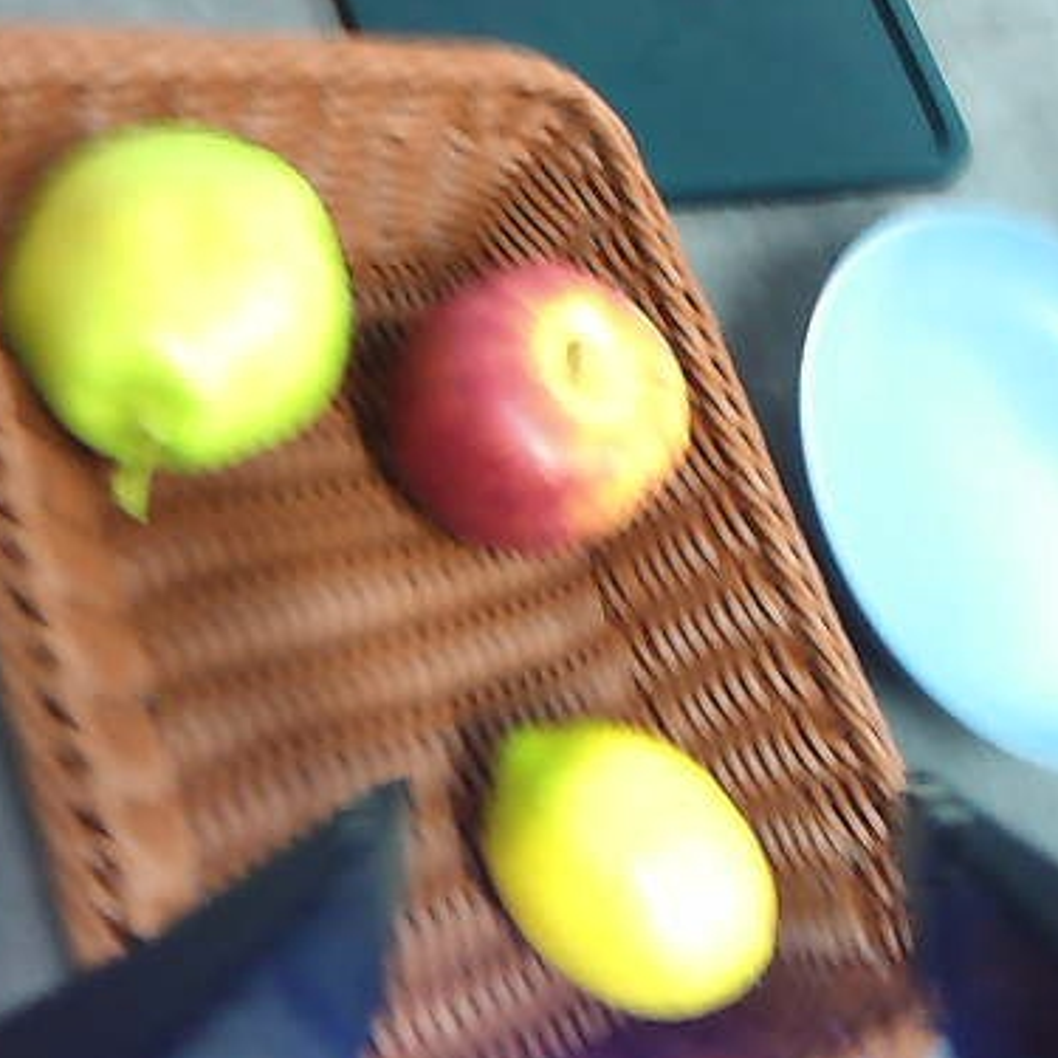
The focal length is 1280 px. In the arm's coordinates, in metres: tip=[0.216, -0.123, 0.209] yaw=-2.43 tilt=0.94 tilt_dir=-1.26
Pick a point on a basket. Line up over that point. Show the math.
Basket: pixel (241, 703)
Spot straight below the gripper: (240, 1048)
Gap right in the image ≈ -0.015 m
Gap up in the image ≈ 0.076 m
Image right, in the arm's axes = (cos(yaw), sin(yaw)) = (cos(-2.43), sin(-2.43)) = (-0.757, -0.653)
Image up, in the arm's axes = (-sin(yaw), cos(yaw)) = (0.653, -0.757)
Move = gap right * image right + gap up * image up = -0.015 * (-0.757, -0.653) + 0.076 * (0.653, -0.757) = (0.061, -0.048) m
Goal = tip + move = (0.216, -0.123) + (0.061, -0.048) = (0.277, -0.171) m
Distance to move = sqrt(0.061^2 + (-0.048)^2) = 0.078 m
Lined up to begin with (within 0.02 m)? 0.078 >= 0.02, so no
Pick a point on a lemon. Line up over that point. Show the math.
Lemon: pixel (627, 870)
Spot straight below the gripper: (240, 1048)
Gap right in the image ≈ 0.066 m
Gap up in the image ≈ 0.033 m
Image right, in the arm's axes = (cos(yaw), sin(yaw)) = (cos(-2.43), sin(-2.43)) = (-0.757, -0.653)
Image up, in the arm's axes = (-sin(yaw), cos(yaw)) = (0.653, -0.757)
Move = gap right * image right + gap up * image up = 0.066 * (-0.757, -0.653) + 0.033 * (0.653, -0.757) = (-0.028, -0.068) m
Goal = tip + move = (0.216, -0.123) + (-0.028, -0.068) = (0.188, -0.191) m
Distance to move = sqrt((-0.028)^2 + (-0.068)^2) = 0.074 m
Lined up to begin with (within 0.02 m)? 0.074 >= 0.02, so no
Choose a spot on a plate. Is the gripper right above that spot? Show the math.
Plate: pixel (1034, 489)
Spot straight below the gripper: (240, 1048)
Gap right in the image ≈ 0.272 m
Gap up in the image ≈ 0.218 m
Image right, in the arm's axes = (cos(yaw), sin(yaw)) = (cos(-2.43), sin(-2.43)) = (-0.757, -0.653)
Image up, in the arm's axes = (-sin(yaw), cos(yaw)) = (0.653, -0.757)
Move = gap right * image right + gap up * image up = 0.272 * (-0.757, -0.653) + 0.218 * (0.653, -0.757) = (-0.064, -0.343) m
Goal = tip + move = (0.216, -0.123) + (-0.064, -0.343) = (0.152, -0.466) m
Distance to move = sqrt((-0.064)^2 + (-0.343)^2) = 0.349 m
Lined up (within 0.02 m)? 0.349 >= 0.02, so no
